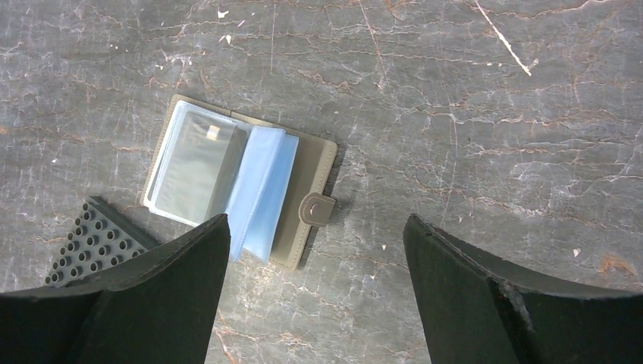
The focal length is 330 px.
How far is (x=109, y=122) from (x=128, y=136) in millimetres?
28

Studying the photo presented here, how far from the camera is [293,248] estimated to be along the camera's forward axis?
0.250 meters

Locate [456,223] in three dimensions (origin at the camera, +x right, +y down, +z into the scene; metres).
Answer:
(0.096, 0.028, 0.230)

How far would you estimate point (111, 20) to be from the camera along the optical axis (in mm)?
326

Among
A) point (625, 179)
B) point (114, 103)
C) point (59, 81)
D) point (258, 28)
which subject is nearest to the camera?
point (625, 179)

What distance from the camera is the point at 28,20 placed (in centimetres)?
35.7

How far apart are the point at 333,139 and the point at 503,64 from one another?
0.132 m

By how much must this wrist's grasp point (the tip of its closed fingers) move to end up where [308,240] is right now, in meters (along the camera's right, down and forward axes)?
(-0.007, 0.028, 0.108)

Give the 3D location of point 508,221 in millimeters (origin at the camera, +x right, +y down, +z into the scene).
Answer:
(128, 26, 222)

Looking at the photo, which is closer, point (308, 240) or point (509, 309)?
point (509, 309)

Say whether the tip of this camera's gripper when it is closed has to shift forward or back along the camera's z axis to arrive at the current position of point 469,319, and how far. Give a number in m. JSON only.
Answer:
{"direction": "back", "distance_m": 0.066}

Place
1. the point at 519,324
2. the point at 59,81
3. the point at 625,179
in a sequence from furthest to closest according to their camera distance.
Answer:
the point at 59,81 > the point at 625,179 > the point at 519,324

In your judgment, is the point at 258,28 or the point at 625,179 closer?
the point at 625,179

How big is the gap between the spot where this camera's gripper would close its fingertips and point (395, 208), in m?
0.108

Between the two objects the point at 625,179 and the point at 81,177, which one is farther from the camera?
the point at 81,177

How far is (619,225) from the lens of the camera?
8.09 inches

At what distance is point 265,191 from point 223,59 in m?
0.140

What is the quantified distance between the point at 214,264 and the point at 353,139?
159mm

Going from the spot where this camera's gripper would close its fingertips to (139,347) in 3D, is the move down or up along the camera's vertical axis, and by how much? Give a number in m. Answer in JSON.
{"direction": "down", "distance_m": 0.021}

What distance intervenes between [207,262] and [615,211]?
9.66 inches

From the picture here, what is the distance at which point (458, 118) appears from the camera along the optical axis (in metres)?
0.235

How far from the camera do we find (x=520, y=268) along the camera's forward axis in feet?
0.283

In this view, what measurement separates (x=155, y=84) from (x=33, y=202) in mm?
183

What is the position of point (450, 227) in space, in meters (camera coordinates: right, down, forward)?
(0.092, 0.031, 0.231)

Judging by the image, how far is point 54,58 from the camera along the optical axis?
0.343 meters

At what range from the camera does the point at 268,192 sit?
225 millimetres

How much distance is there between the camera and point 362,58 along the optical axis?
0.256 meters
